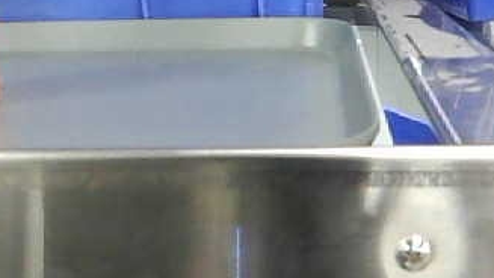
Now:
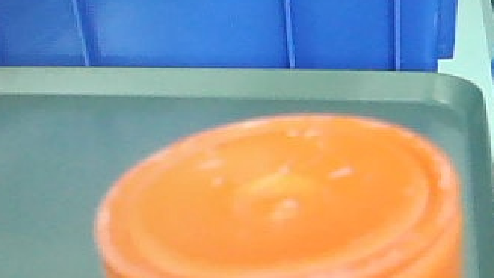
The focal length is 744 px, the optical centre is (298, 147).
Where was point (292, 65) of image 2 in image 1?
[146, 16]
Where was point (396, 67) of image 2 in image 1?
[260, 13]
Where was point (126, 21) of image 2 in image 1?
out of view
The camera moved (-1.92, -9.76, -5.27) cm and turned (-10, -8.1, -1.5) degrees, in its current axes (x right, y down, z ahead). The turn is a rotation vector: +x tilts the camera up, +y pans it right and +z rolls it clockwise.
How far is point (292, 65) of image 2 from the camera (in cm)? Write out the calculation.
In image 1: (146, 16)
Lens distortion: small
Without the rotation = (146, 16) rotated by (10, 8.1, 1.5) degrees = (254, -123)
Disparity in y = -123 - 65 = -188 px
Pixels from centre = -123 - 147 = -270 px
Depth = (focal length * move down - pixels from centre * move ahead) / disparity = (744 * (-9.76) - (-270) * (-5.27)) / (-188) = (-7261.44 - 1422.9) / (-188) = -8684.34 / (-188) = 46.2 cm
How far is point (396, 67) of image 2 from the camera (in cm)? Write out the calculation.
In image 1: (260, 13)
Lens distortion: small
Without the rotation = (260, 13) rotated by (10, 8.1, 1.5) degrees = (372, -127)
Disparity in y = -127 - 67 = -194 px
Pixels from centre = -127 - 147 = -274 px
Depth = (focal length * move down - pixels from centre * move ahead) / disparity = (744 * (-9.76) - (-274) * (-5.27)) / (-194) = (-7261.44 - 1443.98) / (-194) = -8705.42 / (-194) = 44.9 cm
